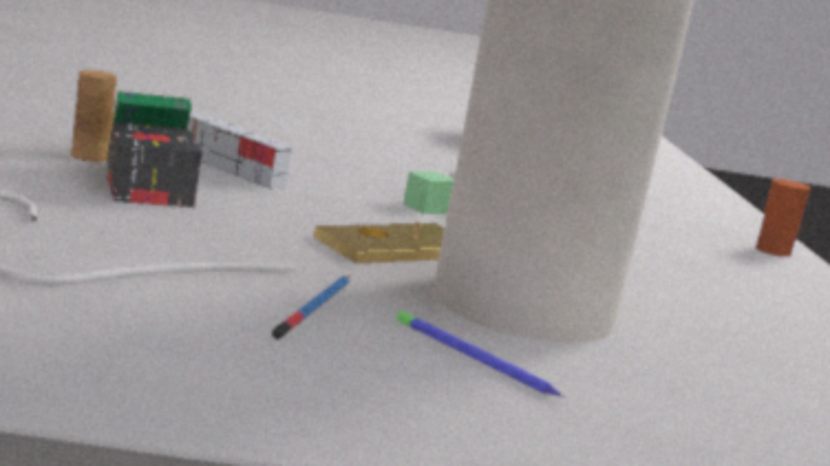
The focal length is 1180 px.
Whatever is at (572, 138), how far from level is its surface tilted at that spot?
90 deg
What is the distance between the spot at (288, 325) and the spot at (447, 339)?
9.6 centimeters
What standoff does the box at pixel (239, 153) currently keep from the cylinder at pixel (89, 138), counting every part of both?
7.5 centimeters
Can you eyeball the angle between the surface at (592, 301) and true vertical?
1 deg
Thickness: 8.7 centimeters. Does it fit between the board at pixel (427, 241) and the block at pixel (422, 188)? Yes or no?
no
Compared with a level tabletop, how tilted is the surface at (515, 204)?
90 deg
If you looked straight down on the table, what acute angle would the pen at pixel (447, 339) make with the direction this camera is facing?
51 deg
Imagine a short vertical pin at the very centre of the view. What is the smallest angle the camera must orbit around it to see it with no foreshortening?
16 deg
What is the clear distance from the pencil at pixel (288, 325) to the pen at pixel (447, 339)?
4.4 centimeters
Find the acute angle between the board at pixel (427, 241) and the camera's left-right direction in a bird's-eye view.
36 deg
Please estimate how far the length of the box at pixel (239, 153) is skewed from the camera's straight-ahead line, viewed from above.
54 deg
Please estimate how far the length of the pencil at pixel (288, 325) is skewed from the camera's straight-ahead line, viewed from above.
13 deg
